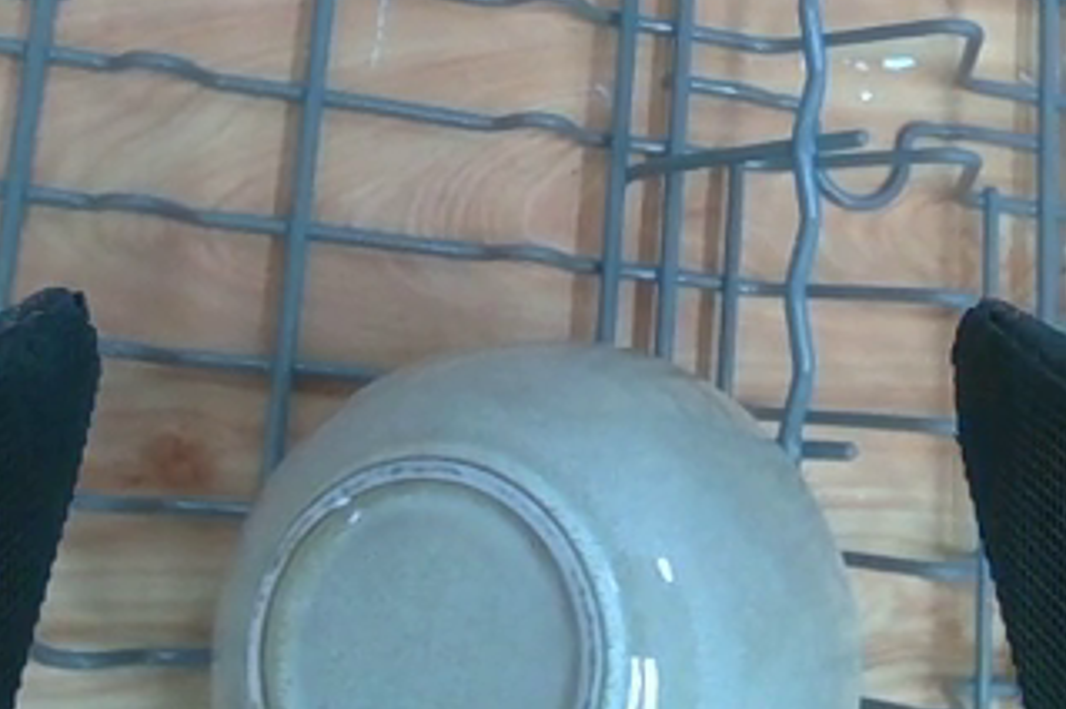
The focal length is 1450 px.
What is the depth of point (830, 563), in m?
0.248
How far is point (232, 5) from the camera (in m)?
0.311
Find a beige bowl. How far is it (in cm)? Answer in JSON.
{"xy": [536, 657], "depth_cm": 21.0}
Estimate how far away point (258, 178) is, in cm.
30.7
